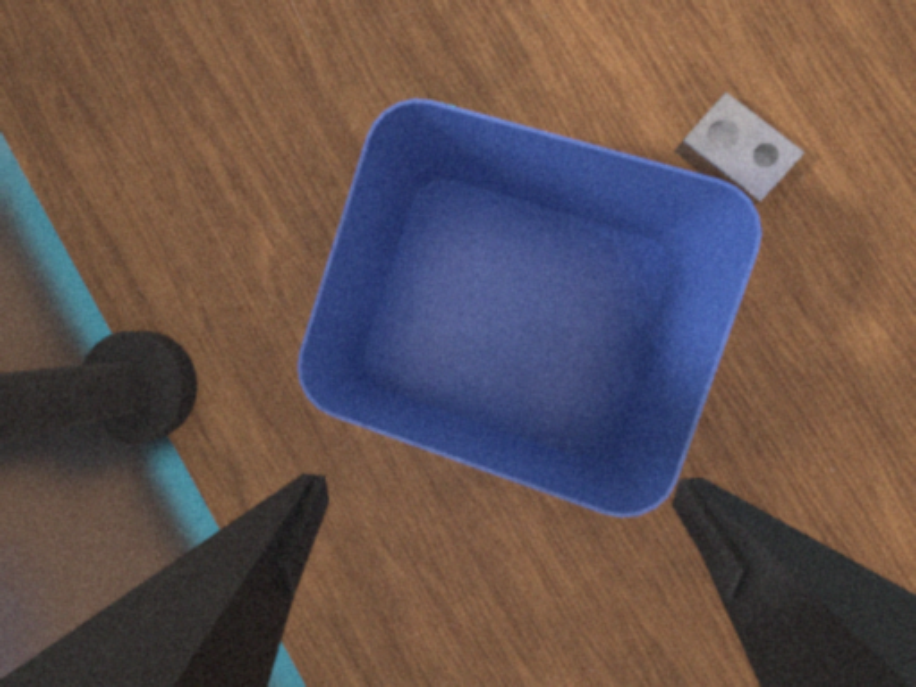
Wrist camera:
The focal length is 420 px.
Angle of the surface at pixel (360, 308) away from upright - 0°
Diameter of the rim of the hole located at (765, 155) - 0.016 m
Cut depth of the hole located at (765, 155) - 0.012 m
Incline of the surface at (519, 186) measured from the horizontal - 90°
